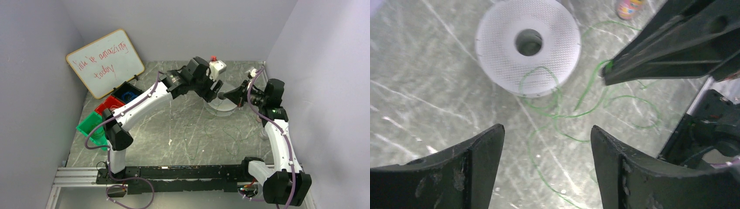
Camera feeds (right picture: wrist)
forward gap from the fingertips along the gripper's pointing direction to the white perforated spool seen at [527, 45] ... 29.1 centimeters
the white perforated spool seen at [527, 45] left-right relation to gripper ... Left
